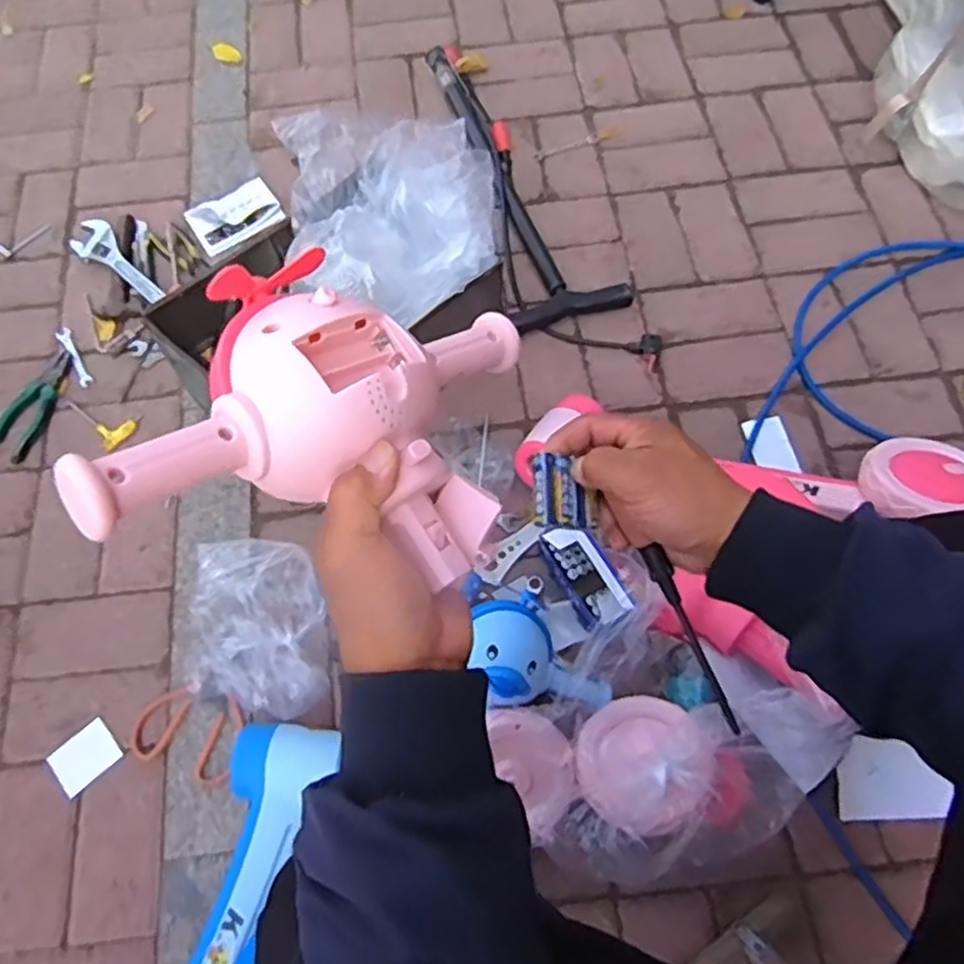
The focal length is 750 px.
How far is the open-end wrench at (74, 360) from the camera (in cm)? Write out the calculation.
Opposite edges: (60, 328), (89, 386)
Actual span parallel to the image plane ≈ 10.1 cm
Span in the image = √((89 − 60)² + (386 − 328)²) = 65 px
Distance from the camera = focal length × actual span / span in the image = 750 × 10.1 / 65 = 116.5 cm
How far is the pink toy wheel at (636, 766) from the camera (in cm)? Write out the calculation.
Opposite edges: (576, 766), (716, 766)
Actual span parallel to the image plane ≈ 14.7 cm
Span in the image = 716 − 576 = 140 px
Distance from the camera = focal length × actual span / span in the image = 750 × 14.7 / 140 = 78.8 cm
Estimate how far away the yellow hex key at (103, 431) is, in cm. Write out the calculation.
Opposite edges: (64, 404), (139, 426)
Actual span parallel to the image plane ≈ 11.4 cm
Span in the image = √((139 − 64)² + (426 − 404)²) = 78 px
Distance from the camera = focal length × actual span / span in the image = 750 × 11.4 / 78 = 109.6 cm
